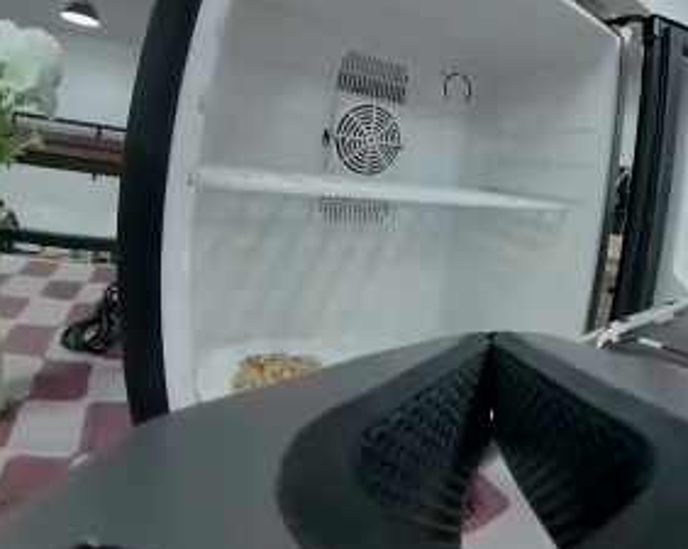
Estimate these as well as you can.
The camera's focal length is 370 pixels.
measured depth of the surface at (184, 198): 19.0 centimeters
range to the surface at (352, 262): 46.5 centimeters
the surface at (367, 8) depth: 31.2 centimeters
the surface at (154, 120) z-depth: 16.3 centimeters
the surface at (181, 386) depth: 21.8 centimeters
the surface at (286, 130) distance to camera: 38.3 centimeters
